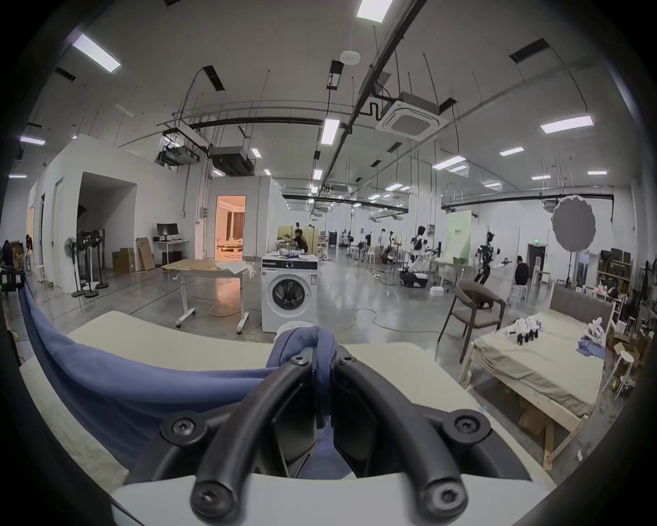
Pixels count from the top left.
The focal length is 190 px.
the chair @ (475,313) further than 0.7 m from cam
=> Yes.
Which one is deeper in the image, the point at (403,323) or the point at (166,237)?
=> The point at (166,237).
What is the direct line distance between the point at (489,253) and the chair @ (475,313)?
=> 2.46 m.
